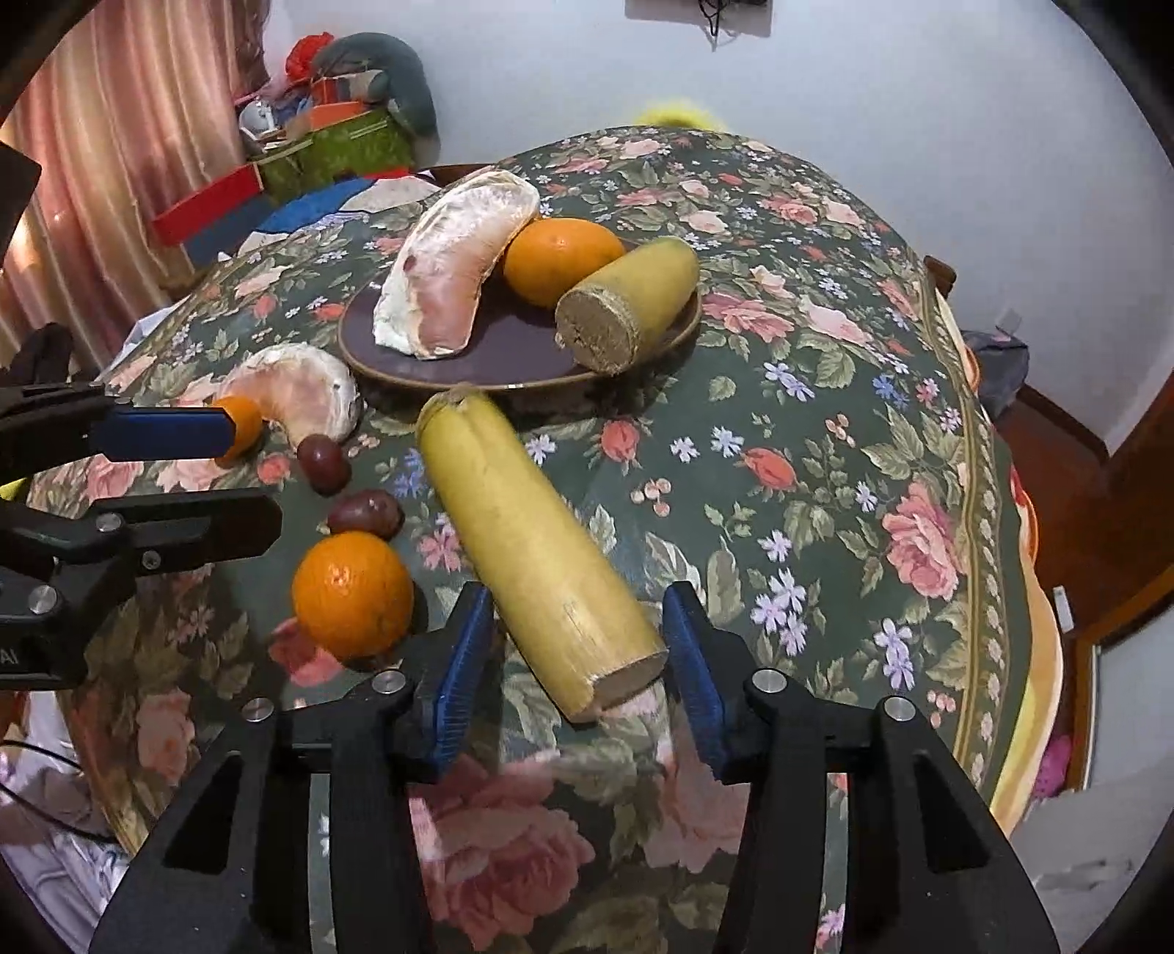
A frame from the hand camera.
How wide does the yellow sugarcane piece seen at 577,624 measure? 3.1 cm, roughly.
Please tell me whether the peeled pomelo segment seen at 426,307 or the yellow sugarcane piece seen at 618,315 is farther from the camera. The peeled pomelo segment is further.
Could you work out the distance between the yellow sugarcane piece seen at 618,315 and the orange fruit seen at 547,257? I get 8.1 cm.
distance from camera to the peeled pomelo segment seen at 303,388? Depth: 18.4 cm.
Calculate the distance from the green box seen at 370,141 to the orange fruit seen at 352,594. Approximately 171.7 cm.
